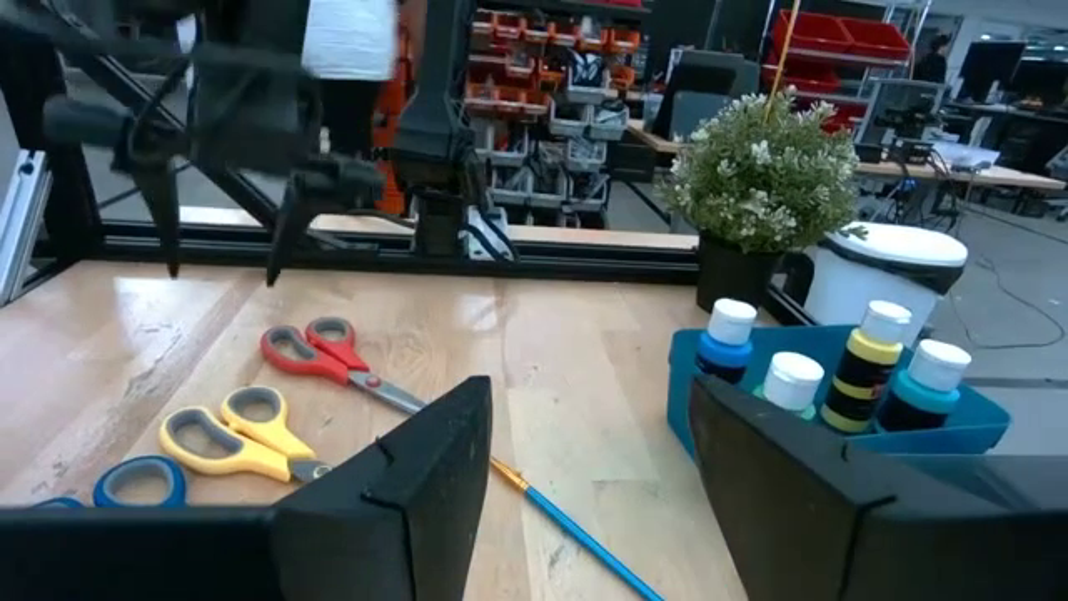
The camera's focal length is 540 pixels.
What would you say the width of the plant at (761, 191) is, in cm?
16.3cm.
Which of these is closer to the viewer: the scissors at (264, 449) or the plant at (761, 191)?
The scissors.
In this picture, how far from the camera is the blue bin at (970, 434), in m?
0.321m.
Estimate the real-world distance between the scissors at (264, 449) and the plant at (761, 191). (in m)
0.431m.
